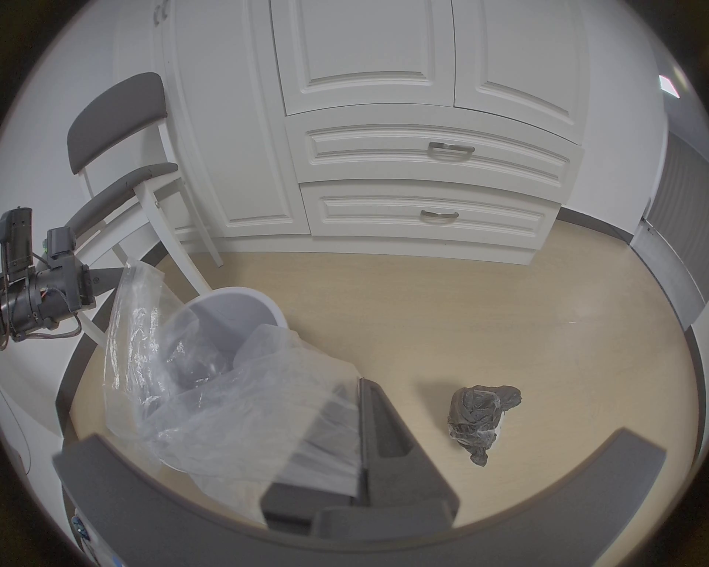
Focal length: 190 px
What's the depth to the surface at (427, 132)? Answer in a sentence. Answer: I'd say 34.6 centimetres.
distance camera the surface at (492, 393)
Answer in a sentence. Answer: It's 18.9 centimetres away.
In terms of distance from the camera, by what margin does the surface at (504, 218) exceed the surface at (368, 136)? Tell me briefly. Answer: by 7.9 centimetres
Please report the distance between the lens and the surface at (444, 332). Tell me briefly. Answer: Roughly 42.6 centimetres from the viewpoint.
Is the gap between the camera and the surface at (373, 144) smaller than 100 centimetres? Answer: yes
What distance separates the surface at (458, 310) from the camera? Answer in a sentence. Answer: It's about 46.7 centimetres away.
